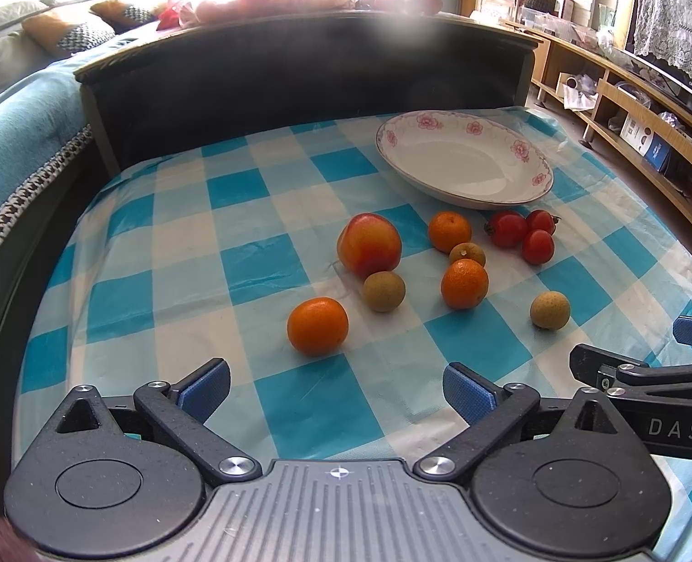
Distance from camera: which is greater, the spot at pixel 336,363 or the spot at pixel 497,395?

the spot at pixel 336,363

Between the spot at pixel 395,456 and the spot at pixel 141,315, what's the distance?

0.179 metres

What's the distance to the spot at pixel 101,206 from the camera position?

0.302 metres

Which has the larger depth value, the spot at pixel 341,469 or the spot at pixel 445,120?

the spot at pixel 445,120

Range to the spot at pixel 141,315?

0.198 metres

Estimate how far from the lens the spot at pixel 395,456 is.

0.152 metres

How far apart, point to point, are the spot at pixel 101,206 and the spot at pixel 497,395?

0.398 metres

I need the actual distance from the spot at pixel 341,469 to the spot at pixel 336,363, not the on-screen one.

0.128 metres

